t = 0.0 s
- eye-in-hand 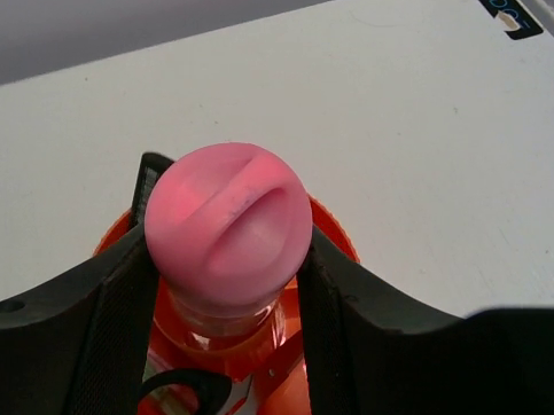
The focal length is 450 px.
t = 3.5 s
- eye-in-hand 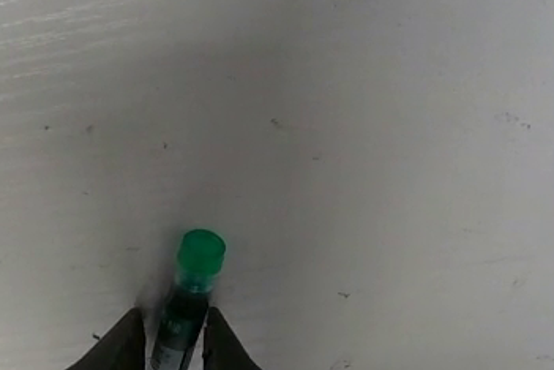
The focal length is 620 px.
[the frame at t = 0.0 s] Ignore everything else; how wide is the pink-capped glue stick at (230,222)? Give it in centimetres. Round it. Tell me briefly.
To grasp the pink-capped glue stick at (230,222), the gripper must open about 4 centimetres.
